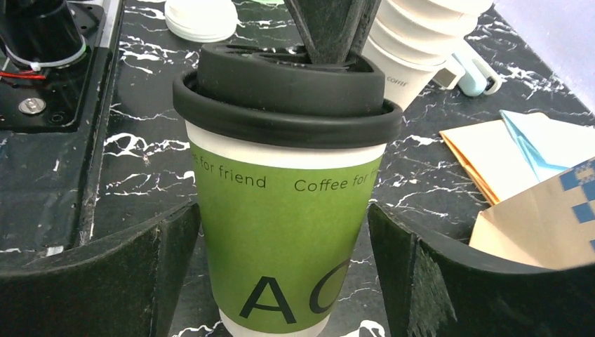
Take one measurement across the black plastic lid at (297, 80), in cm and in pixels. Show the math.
True span ≈ 6.2 cm
Opposite edges: (198, 71), (384, 88)
Span in pixels = √((384 - 198)² + (88 - 71)²) = 187 px
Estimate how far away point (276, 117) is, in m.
0.084
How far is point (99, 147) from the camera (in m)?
0.275
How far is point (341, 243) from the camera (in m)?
0.114
